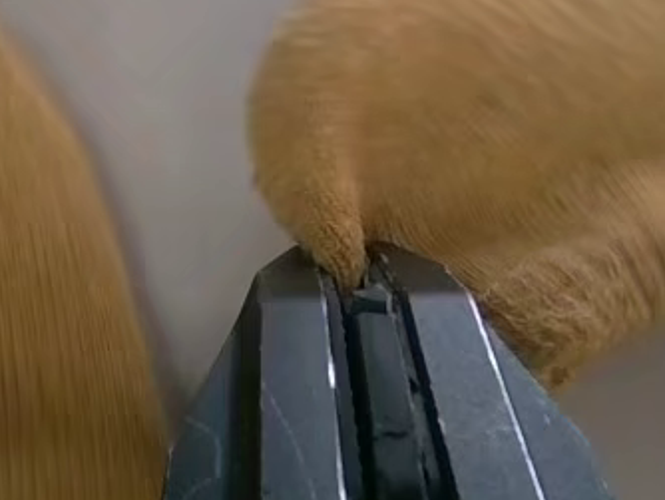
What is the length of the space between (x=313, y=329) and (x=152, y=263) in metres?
0.033

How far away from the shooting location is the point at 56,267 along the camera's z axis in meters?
0.095

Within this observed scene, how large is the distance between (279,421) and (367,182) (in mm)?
42

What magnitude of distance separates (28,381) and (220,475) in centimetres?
3.7

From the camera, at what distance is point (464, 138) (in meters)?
0.106

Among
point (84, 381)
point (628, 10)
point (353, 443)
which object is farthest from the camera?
point (628, 10)

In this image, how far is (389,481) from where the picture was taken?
6.3 cm

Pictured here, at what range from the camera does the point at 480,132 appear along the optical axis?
10.7cm

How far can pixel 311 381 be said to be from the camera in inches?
2.67

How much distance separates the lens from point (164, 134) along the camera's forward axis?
104mm

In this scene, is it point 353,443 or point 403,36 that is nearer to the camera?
point 353,443

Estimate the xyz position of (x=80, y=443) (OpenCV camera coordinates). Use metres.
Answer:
(-0.029, 0.022, 0.088)

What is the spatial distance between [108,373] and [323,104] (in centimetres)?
4.2

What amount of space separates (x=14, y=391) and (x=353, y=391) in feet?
0.138

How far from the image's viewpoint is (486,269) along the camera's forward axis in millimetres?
98

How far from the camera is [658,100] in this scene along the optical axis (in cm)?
11.3

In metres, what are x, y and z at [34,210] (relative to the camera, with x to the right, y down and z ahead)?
(-0.038, -0.005, 0.097)

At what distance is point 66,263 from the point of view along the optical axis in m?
0.096

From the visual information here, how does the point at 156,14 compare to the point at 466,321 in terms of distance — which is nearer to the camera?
the point at 466,321

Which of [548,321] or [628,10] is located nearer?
[548,321]

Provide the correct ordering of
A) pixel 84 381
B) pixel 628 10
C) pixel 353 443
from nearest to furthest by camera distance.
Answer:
pixel 353 443 → pixel 84 381 → pixel 628 10

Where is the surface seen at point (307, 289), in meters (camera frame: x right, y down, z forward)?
(-0.003, 0.004, 0.079)

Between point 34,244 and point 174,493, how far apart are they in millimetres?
47
